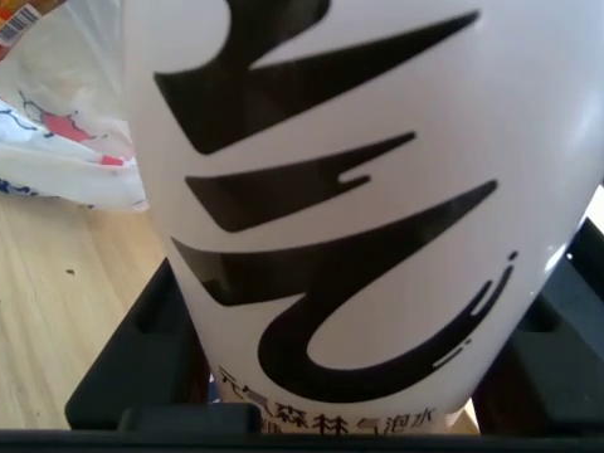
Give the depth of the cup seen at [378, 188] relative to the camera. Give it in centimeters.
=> 5.1 centimetres
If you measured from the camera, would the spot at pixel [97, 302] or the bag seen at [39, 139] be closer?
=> the bag seen at [39, 139]
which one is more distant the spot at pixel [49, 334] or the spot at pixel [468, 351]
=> the spot at pixel [49, 334]
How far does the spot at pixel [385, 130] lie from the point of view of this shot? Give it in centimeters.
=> 4.8 centimetres
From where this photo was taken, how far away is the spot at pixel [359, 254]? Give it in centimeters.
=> 5.6 centimetres
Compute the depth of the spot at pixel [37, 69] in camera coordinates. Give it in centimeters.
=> 38.1 centimetres
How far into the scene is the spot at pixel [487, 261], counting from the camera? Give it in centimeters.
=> 5.8 centimetres
